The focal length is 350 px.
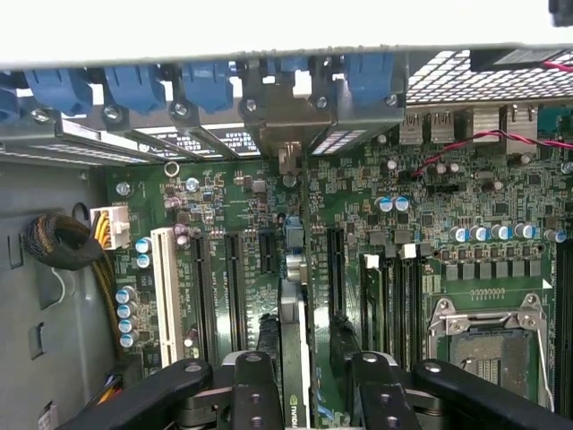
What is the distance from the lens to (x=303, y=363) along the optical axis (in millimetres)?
149

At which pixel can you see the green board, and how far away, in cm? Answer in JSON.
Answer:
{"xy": [430, 233], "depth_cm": 21.6}

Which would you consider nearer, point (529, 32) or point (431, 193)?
point (529, 32)

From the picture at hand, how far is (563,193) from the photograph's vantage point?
21.5 cm

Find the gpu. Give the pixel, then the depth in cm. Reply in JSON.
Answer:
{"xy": [295, 359], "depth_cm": 14.9}

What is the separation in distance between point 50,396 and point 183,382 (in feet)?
0.394

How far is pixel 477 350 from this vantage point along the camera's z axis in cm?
22.1

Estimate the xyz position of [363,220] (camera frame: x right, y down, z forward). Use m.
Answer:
(0.047, 0.001, 0.215)

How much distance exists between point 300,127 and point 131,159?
0.108 metres

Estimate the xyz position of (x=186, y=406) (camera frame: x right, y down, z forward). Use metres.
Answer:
(-0.026, 0.048, 0.090)

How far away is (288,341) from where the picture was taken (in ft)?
0.492

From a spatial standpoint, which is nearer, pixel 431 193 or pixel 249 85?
pixel 249 85

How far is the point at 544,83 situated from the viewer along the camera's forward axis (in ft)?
0.483

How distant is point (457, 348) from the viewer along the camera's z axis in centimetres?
22.0

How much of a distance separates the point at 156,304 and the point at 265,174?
104 mm

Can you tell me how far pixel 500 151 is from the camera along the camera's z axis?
0.624ft

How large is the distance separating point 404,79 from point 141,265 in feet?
0.568

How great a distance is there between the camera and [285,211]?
21.4 centimetres

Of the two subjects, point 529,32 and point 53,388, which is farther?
point 53,388
